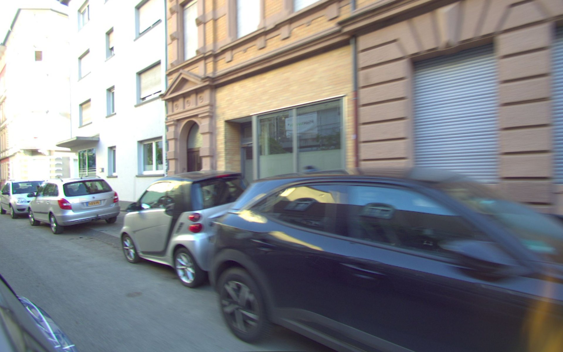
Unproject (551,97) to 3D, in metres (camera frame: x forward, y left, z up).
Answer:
(3.76, -3.53, 0.97)

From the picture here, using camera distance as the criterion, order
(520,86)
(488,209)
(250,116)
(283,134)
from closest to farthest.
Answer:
(488,209) < (520,86) < (250,116) < (283,134)

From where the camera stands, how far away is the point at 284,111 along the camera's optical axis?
23.8 feet

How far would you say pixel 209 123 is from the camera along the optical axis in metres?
8.68

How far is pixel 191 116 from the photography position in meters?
9.32

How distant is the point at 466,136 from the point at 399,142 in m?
0.98

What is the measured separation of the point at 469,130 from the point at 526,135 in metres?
0.77

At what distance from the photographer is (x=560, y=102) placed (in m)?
3.73

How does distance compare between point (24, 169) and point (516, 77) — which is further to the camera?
point (24, 169)

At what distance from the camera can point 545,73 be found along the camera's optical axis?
384 centimetres

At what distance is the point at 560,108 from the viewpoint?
373cm

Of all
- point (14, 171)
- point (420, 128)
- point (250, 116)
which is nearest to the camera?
point (420, 128)

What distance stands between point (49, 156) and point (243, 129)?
27701mm

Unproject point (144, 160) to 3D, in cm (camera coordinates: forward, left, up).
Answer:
(1246, 564, 60)

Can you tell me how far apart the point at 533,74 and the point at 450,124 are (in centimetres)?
117

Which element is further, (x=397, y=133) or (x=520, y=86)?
(x=397, y=133)

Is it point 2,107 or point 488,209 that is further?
point 2,107

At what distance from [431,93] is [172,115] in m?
7.97

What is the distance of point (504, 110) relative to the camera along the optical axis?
4.11m

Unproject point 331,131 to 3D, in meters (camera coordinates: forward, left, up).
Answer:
(12.54, -2.34, 1.81)

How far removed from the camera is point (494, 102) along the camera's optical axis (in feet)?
14.5

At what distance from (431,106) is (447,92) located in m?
0.31

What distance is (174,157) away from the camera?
9899 mm
